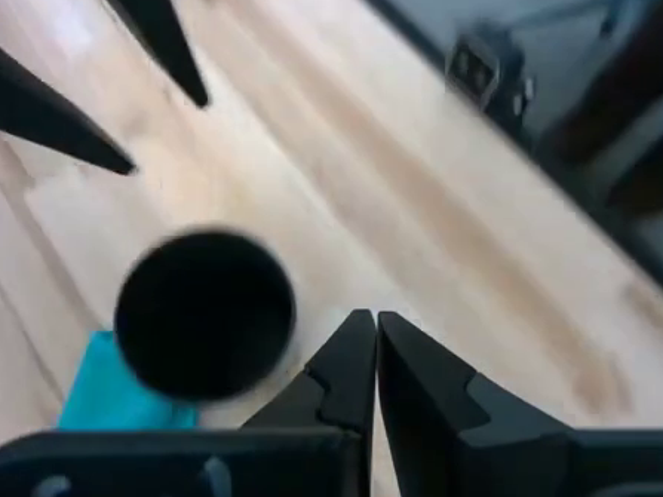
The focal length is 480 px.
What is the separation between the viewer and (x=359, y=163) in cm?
36.6

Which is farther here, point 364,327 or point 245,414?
point 245,414

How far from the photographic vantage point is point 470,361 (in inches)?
12.60

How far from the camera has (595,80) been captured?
95.2cm

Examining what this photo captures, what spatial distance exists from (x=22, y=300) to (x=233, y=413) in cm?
17.1

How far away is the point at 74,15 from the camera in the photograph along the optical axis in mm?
414

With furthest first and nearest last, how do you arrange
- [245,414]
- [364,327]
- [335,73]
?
[335,73] → [245,414] → [364,327]

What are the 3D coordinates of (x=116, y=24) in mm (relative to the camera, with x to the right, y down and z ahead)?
(-185, -193, 410)

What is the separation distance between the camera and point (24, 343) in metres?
0.326

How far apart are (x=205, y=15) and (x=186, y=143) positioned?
0.412 feet

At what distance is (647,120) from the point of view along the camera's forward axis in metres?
1.260

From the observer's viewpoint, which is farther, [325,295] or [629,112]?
[629,112]

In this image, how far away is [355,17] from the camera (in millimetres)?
410

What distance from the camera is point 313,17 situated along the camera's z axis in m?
0.410

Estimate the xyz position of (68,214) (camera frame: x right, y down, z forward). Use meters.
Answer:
(-0.196, -0.025, 0.356)

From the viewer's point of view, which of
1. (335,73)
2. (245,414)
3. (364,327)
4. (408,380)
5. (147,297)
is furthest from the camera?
(335,73)

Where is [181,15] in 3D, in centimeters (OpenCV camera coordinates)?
(-13.0, -20.2, 41.4)

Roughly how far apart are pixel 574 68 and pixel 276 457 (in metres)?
1.546

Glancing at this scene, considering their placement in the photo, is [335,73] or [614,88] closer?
[335,73]

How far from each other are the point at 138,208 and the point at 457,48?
0.864 ft

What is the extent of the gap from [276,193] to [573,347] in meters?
0.233

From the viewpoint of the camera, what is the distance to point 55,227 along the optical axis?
1.157ft

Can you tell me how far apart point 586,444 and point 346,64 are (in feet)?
1.300
